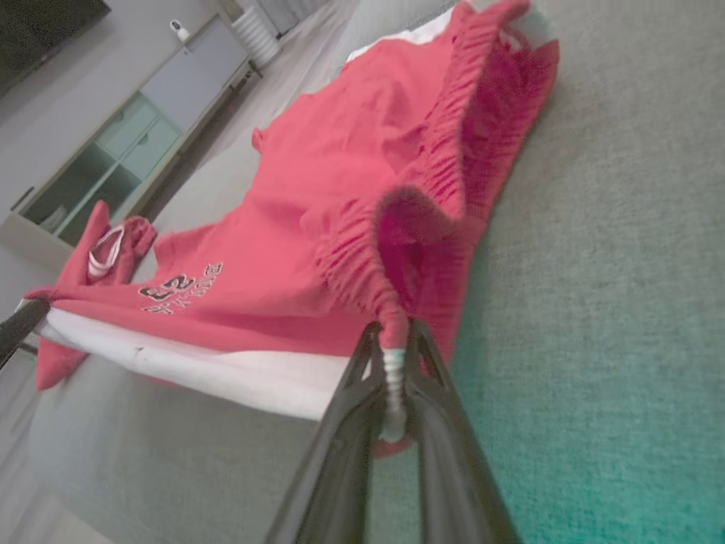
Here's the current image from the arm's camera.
(1) Determine the additional camera distance of point column 109, row 171 over point column 451, row 311.
A: 1306 mm
B: 2014 mm
Solution: B: 2014 mm
(2) Is it point column 664, row 85 or point column 80, row 366 that's farther from the camera?
A: point column 80, row 366
B: point column 664, row 85
Solution: A: point column 80, row 366
(3) Which one is farther, camera-wise: point column 178, row 54 or point column 674, row 69?
A: point column 178, row 54
B: point column 674, row 69
Solution: A: point column 178, row 54
(4) Using depth, how far is point column 178, row 54 from point column 674, row 69?
A: 1501 mm
B: 3023 mm
C: 746 mm
D: 6087 mm
Solution: B: 3023 mm
(5) Not the pixel distance, the real one: how far is point column 109, row 171 from point column 451, row 311?
A: 2514 mm
B: 1756 mm
Solution: A: 2514 mm
(6) Looking at this photo, what's the depth of point column 630, row 135?
A: 40 mm
B: 135 mm
C: 73 mm
Solution: B: 135 mm
